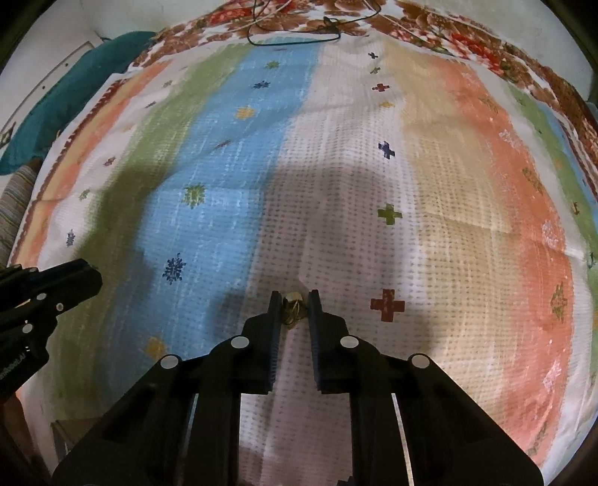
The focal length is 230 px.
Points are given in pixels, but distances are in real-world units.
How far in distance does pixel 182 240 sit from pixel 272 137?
108 mm

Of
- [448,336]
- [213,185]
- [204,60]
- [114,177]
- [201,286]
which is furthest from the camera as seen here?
[204,60]

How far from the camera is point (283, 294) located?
129mm

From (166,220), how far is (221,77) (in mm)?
239

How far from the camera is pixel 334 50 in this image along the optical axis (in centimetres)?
25.7

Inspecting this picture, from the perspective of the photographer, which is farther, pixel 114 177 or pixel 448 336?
pixel 114 177

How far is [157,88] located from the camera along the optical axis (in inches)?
10.94

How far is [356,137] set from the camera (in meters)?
0.164

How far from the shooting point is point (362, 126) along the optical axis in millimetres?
167

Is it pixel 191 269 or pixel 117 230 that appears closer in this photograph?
pixel 191 269

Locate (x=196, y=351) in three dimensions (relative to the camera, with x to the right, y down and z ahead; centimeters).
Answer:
(-6.3, 6.6, 12.0)

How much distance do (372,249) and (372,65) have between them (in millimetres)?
270

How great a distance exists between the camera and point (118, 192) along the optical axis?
0.604 feet

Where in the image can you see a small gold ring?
[292,308]

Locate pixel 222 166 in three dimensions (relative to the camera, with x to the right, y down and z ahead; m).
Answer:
(-0.060, -0.061, 0.168)

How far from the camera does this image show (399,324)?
11.3cm

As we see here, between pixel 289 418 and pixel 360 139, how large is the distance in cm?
19.5

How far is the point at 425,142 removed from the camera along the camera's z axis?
164mm
